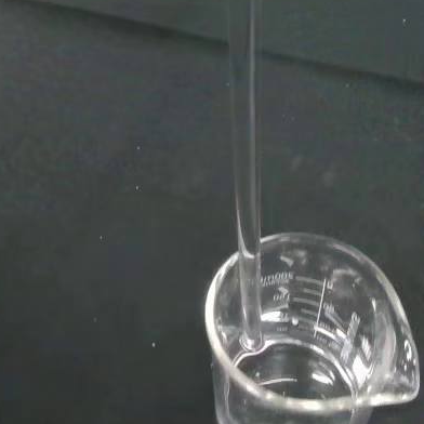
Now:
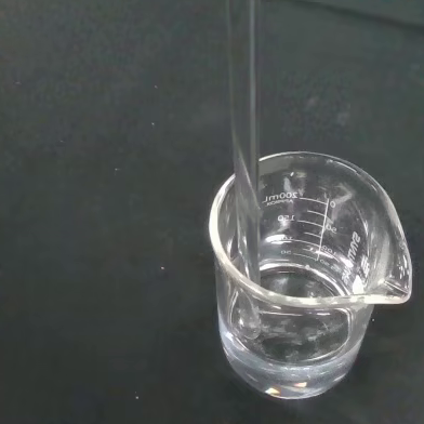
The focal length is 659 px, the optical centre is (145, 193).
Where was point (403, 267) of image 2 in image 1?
[409, 356]
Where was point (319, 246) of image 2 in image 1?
[317, 322]
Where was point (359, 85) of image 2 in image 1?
[344, 143]
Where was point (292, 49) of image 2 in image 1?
[274, 106]
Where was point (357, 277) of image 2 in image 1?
[357, 357]
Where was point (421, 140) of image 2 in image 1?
[409, 199]
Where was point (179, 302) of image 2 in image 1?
[172, 382]
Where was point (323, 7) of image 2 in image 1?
[303, 61]
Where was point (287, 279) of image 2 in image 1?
[284, 356]
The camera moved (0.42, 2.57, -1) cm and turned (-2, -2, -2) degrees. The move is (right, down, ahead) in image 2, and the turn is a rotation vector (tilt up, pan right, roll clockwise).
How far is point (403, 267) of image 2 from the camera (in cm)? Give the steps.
Same point in image 1: (409, 356)
Lens distortion: small
With the camera's turn undone = (409, 356) rotated by (2, 2, 2) degrees = (428, 344)
Shift in y = 344 - 267 = 77 px
Pixels from centre = 344 - 193 = 151 px
Depth = (focal length · move down - pixels from centre · move ahead) / shift = (659 · 2.57 - 151 · (-1)) / 77 = (1693.63 - (-151)) / 77 = 1844.63 / 77 = 24.0 cm
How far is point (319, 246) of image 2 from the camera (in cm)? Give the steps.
Same point in image 1: (317, 322)
Lens distortion: small
With the camera's turn undone = (317, 322) rotated by (2, 2, 2) degrees = (336, 306)
Shift in y = 306 - 246 = 60 px
Pixels from centre = 306 - 193 = 113 px
Depth = (focal length · move down - pixels from centre · move ahead) / shift = (659 · 2.57 - 113 · (-1)) / 60 = (1693.63 - (-113)) / 60 = 1806.63 / 60 = 30.1 cm
